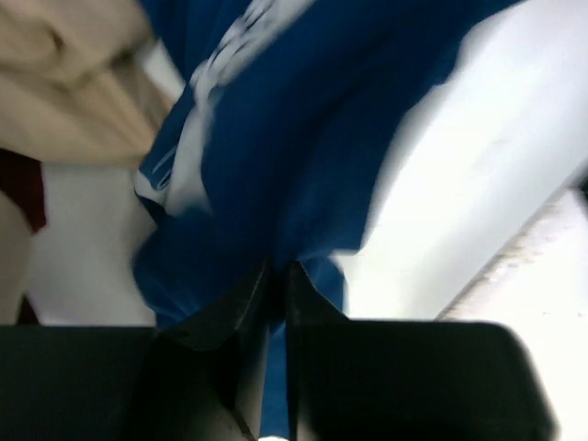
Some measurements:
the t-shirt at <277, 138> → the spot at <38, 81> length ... 122 millimetres.
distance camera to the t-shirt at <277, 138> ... 151 millimetres.
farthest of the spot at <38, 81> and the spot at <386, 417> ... The spot at <38, 81>.
